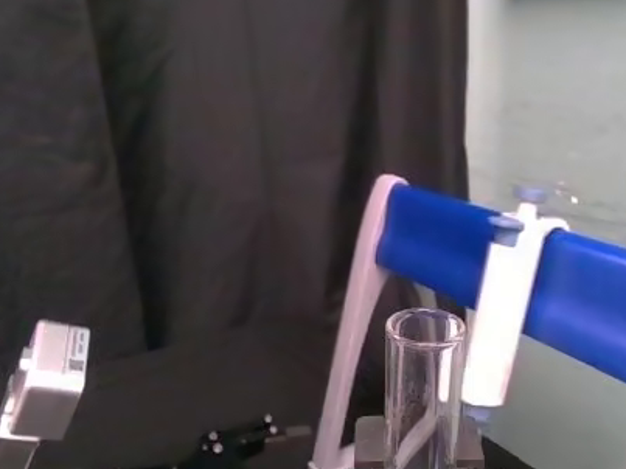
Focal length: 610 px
The additional distance from the camera to pixel (558,135), beyond pixel (25,56), is 15.6 centimetres.
The additional distance from the camera to pixel (527,180), beyond pixel (358,305), is 34.7 centimetres.
The additional distance from the camera to pixel (317,320), beyond pixel (286,395), is 17.3 centimetres.
Pixel (564,148) appears at a camera distance of 80.4 centimetres.
